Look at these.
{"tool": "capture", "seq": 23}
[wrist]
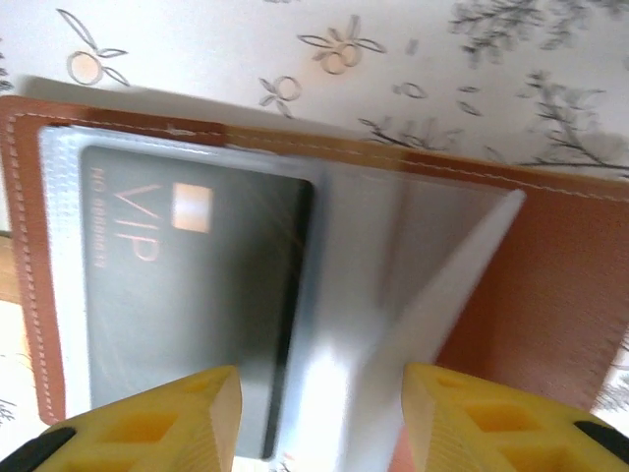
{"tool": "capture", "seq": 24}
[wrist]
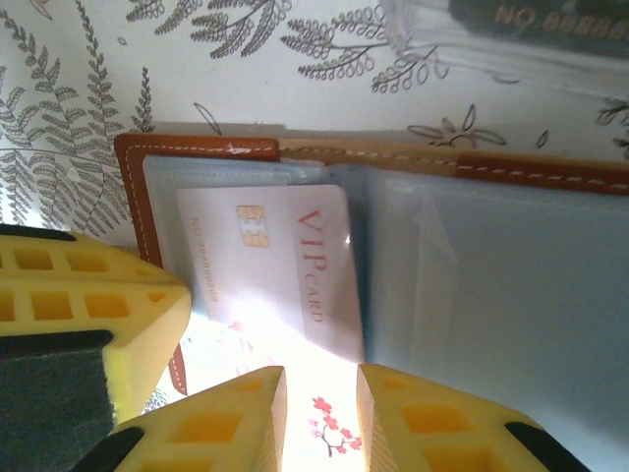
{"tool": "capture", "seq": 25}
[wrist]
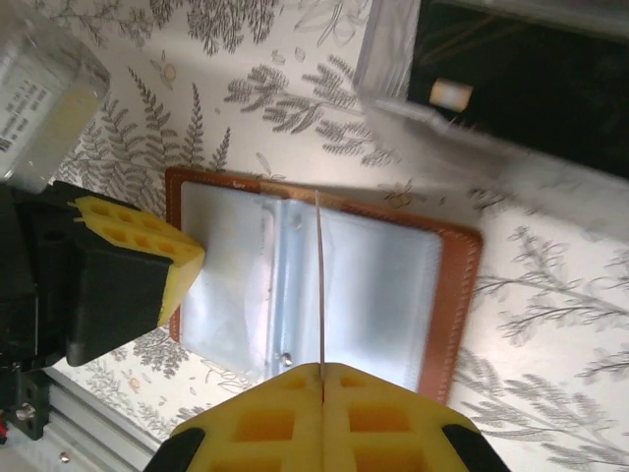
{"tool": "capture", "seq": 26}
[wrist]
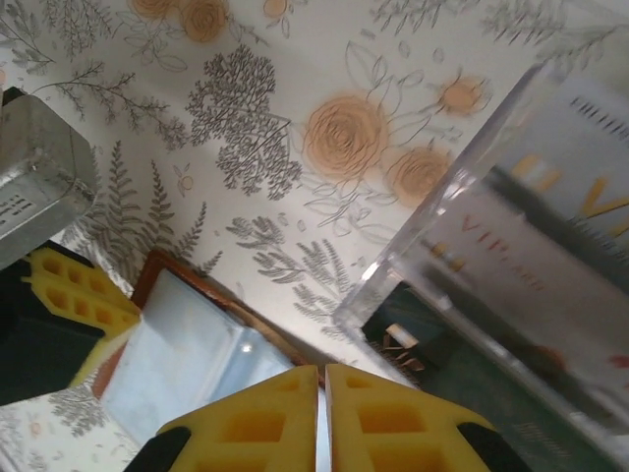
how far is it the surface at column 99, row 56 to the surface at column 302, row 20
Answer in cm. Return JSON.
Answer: {"estimate_cm": 13.3}
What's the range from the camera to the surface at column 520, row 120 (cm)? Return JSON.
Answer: {"estimate_cm": 10.6}
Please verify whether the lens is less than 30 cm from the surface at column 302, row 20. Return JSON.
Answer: {"estimate": true}
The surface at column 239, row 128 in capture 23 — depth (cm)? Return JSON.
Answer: {"estimate_cm": 9.5}
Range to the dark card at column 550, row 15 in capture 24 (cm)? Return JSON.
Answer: {"estimate_cm": 6.7}
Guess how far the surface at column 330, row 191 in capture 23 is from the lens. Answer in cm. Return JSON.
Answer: {"estimate_cm": 9.5}
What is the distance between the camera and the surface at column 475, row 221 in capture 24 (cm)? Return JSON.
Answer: {"estimate_cm": 7.7}
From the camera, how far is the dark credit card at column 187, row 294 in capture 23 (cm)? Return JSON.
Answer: {"estimate_cm": 9.9}
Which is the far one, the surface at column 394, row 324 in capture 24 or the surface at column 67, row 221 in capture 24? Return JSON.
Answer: {"estimate": "surface at column 67, row 221 in capture 24"}
